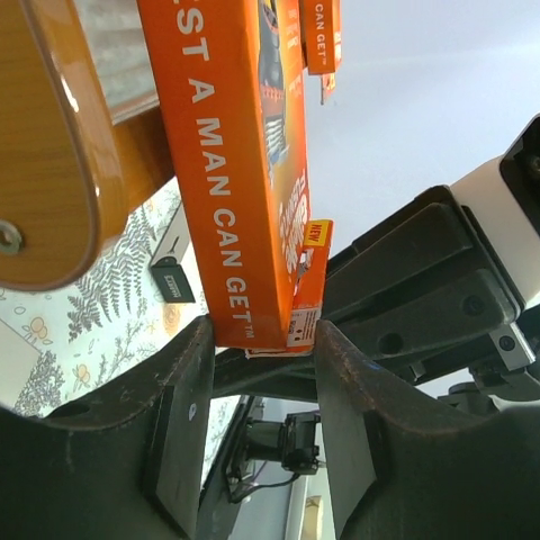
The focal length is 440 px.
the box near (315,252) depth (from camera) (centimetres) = 18.3
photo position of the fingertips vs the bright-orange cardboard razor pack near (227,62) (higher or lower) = lower
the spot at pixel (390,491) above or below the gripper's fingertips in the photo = below
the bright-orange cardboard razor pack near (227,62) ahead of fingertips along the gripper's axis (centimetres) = 1.2
